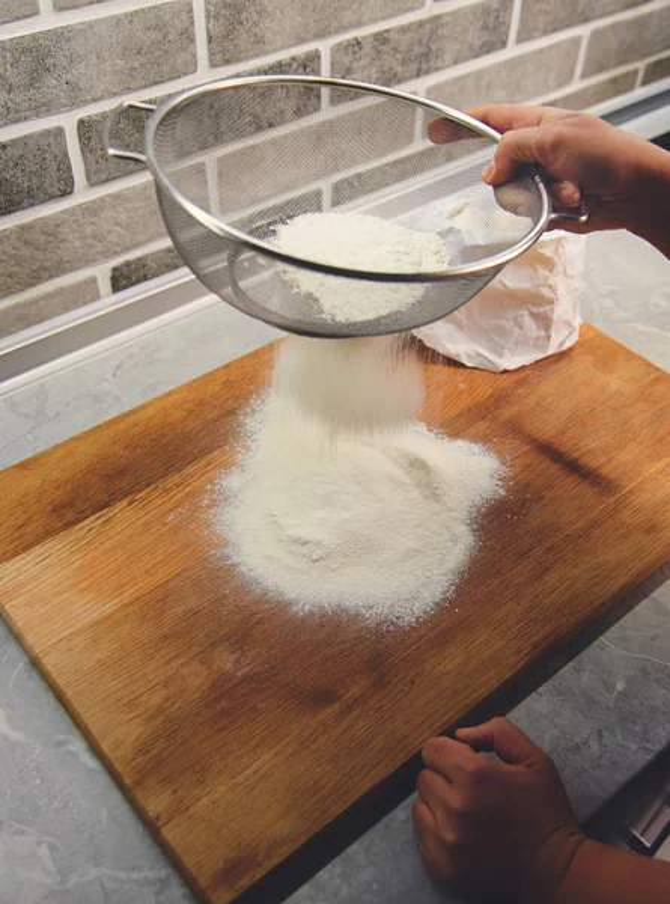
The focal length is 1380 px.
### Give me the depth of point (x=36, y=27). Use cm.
From the viewpoint of this photo, point (x=36, y=27) is 84.2 cm away.

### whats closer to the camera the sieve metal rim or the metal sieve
The nearer to the camera, of the sieve metal rim and the metal sieve, is the sieve metal rim.

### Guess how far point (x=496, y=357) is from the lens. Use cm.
The distance between the lens and point (x=496, y=357) is 93.8 cm.

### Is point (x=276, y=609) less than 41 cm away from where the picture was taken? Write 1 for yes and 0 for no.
0

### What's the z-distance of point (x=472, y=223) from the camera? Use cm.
The depth of point (x=472, y=223) is 87.8 cm.

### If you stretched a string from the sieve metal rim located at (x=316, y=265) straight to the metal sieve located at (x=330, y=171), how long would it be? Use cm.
The sieve metal rim located at (x=316, y=265) and the metal sieve located at (x=330, y=171) are 24.2 cm apart.

